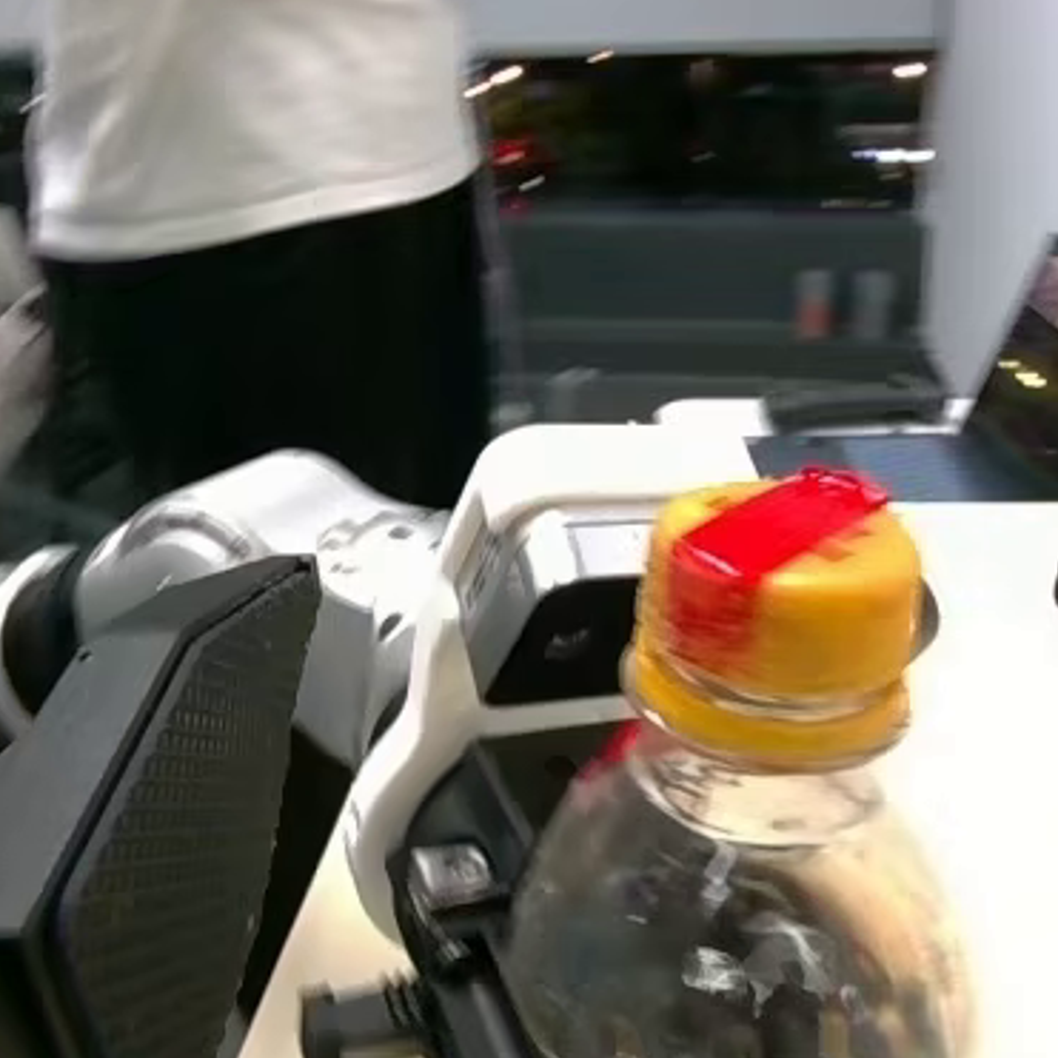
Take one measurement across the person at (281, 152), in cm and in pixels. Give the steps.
Actual span ≈ 35.7 cm
Edge pixels: (32, 152), (477, 152)
Apparent span = 477 − 32 = 445 px
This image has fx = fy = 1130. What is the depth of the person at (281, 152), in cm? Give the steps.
Distance = focal length × actual span / apparent span = 1130 × 35.7 / 445 = 90.7 cm
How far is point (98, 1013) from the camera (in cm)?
6.3
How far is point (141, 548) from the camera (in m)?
0.29
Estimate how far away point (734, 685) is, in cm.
10.3
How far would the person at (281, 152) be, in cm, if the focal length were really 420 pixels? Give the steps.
Distance = focal length × actual span / apparent span = 420 × 35.7 / 445 = 33.7 cm
